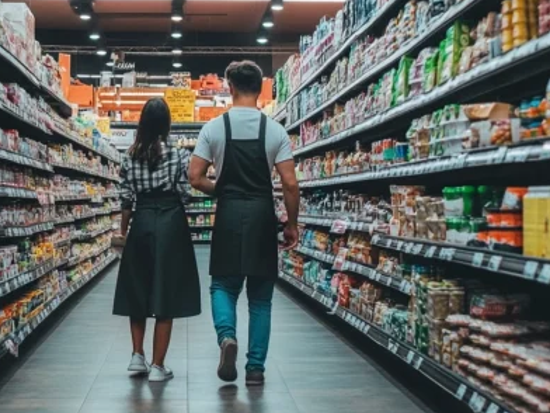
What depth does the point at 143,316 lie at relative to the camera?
441 centimetres

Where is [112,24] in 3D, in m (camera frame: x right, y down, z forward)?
(-4.13, -4.63, 20.12)

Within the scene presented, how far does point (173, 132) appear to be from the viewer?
1825 centimetres

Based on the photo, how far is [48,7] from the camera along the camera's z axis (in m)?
18.1

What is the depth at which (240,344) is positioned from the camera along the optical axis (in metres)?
5.53

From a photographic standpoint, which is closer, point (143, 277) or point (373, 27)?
point (143, 277)

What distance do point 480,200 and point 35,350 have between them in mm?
3222

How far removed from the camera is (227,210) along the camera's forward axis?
13.8 feet

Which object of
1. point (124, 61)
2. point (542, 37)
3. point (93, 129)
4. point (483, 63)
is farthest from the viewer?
point (124, 61)

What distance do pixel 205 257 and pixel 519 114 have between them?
11.6 m

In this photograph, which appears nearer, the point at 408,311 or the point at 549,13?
the point at 549,13

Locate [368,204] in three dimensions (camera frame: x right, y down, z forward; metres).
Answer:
(0.62, -0.01, 5.46)

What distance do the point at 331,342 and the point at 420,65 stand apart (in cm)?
229

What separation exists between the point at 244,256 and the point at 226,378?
64 cm

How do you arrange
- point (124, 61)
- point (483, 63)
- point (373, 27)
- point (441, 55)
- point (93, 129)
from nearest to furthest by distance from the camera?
point (483, 63) → point (441, 55) → point (373, 27) → point (93, 129) → point (124, 61)

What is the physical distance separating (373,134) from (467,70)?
256cm

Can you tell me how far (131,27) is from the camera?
20519 millimetres

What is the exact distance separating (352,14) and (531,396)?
4.04 metres

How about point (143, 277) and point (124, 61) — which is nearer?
point (143, 277)

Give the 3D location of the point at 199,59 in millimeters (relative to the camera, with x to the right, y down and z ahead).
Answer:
(-2153, -4195, 22804)

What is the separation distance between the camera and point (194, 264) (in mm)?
4496

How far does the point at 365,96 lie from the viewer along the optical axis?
568cm

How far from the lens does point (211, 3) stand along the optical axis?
18.0 meters
